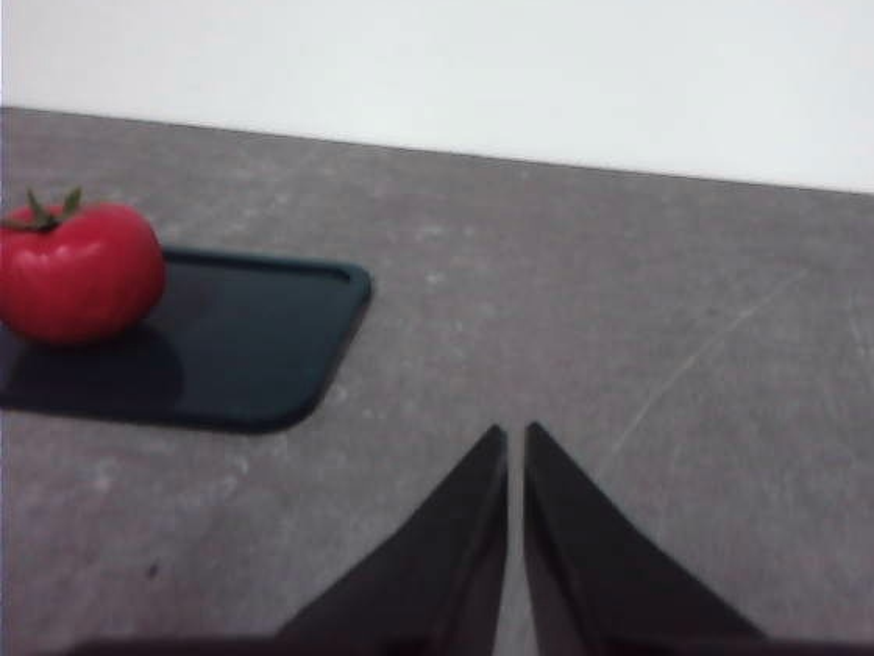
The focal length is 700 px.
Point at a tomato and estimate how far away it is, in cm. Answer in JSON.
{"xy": [78, 270], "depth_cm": 33.2}
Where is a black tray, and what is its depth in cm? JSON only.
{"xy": [236, 352], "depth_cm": 37.1}
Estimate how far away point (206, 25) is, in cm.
67.9
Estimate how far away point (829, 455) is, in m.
0.351
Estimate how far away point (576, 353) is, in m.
0.410
